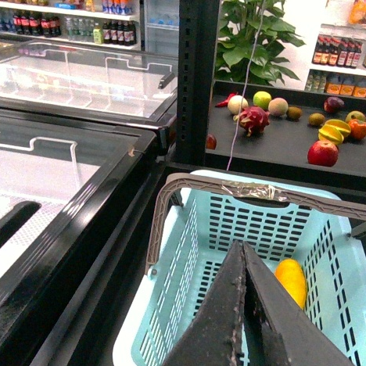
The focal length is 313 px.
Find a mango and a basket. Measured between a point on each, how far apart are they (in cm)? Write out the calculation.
Mango: at (292, 282), depth ≈ 57.6 cm
Basket: at (127, 327), depth ≈ 34.3 cm
Offset across the image ≈ 24.8 cm
Depth offset = 57.6 − 34.3 = 23.3 cm
Straight-line distance = √(offset across the image² + depth offset²) = √(24.8² + 23.3²) = 34.0 cm
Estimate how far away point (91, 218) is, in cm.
53.4
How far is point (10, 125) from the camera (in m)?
0.826
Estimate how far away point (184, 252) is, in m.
0.549
